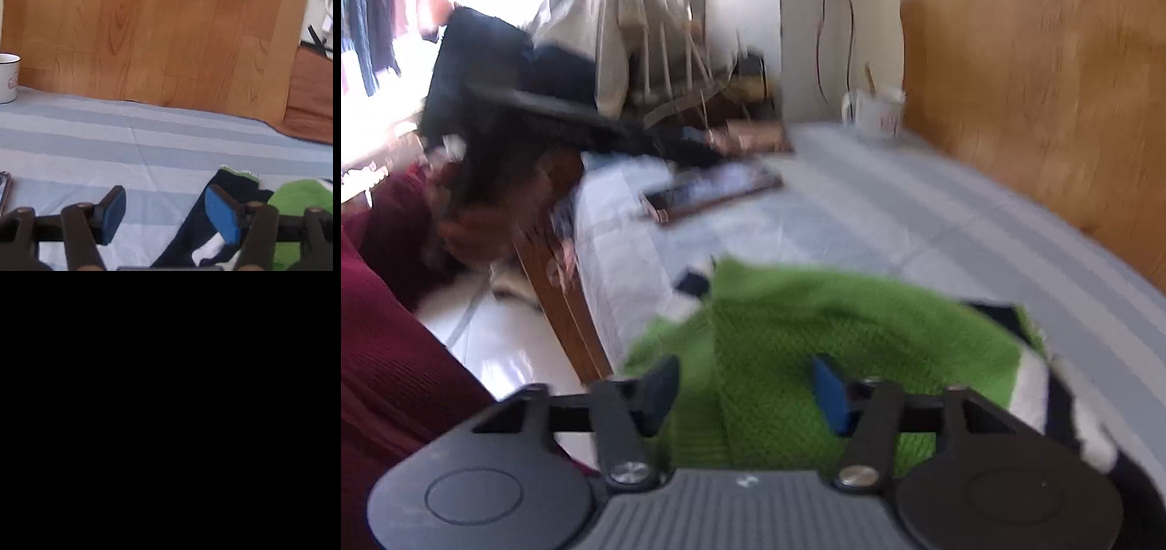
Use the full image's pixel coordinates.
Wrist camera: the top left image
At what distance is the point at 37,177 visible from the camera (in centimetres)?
31.5

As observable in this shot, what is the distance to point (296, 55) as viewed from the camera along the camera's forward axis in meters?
0.66

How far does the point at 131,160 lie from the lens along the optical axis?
1.297 feet

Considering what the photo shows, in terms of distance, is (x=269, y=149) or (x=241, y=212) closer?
(x=241, y=212)

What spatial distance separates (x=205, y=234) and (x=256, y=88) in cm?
51.5

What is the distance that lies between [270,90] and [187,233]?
1.763ft

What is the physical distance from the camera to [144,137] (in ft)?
1.53

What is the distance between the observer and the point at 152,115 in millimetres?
578

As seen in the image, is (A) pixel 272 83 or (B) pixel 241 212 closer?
(B) pixel 241 212

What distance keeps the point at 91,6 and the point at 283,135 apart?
1.788 ft

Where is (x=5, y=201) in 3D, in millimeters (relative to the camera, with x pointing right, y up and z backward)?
(-177, -74, -261)

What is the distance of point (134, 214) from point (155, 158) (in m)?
0.13

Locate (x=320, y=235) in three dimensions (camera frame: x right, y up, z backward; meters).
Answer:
(0.049, -0.032, -0.073)

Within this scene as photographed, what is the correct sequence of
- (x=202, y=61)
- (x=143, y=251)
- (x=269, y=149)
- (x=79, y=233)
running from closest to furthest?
(x=79, y=233)
(x=143, y=251)
(x=269, y=149)
(x=202, y=61)

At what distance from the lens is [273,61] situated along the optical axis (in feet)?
2.17

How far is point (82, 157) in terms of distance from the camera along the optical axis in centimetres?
37.6

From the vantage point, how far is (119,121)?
20.16 inches
